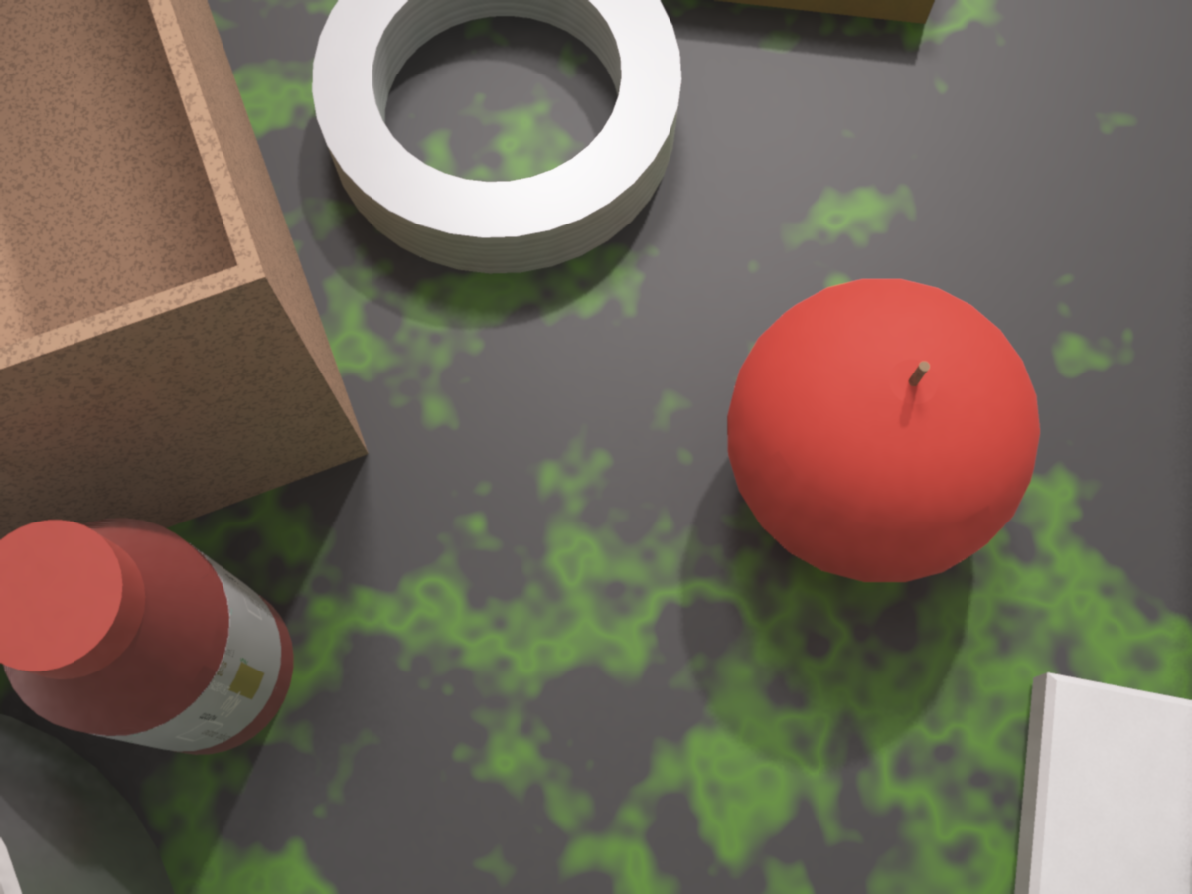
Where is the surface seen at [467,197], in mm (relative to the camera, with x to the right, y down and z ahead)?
(-38, -73, 362)

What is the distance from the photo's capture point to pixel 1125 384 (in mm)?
371

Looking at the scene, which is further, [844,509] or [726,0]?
[726,0]

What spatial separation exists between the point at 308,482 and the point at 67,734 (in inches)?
3.72

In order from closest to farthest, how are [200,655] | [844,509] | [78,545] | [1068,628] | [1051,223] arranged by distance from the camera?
[78,545]
[200,655]
[844,509]
[1068,628]
[1051,223]

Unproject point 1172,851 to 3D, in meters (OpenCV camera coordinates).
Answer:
(0.148, 0.104, 0.316)

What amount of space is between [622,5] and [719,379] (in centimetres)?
12.1

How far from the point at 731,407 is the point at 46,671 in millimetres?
174

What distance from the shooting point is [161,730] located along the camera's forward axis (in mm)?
282

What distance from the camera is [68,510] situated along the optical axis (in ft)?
1.044

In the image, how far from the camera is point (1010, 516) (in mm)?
312

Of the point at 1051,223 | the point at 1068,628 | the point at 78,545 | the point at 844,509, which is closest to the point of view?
the point at 78,545

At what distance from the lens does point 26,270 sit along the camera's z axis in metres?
0.378

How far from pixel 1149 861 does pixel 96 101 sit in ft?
1.246

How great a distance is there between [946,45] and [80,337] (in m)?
0.293

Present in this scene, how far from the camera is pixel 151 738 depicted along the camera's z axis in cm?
28.8

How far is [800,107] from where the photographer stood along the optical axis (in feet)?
1.310

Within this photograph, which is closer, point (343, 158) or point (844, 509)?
point (844, 509)

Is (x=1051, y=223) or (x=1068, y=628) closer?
(x=1068, y=628)

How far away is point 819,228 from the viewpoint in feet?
1.267

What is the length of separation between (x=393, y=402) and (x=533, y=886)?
0.143 meters

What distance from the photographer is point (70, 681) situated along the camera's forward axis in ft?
0.829

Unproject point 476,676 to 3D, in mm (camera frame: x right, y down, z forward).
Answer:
(-33, 64, 344)
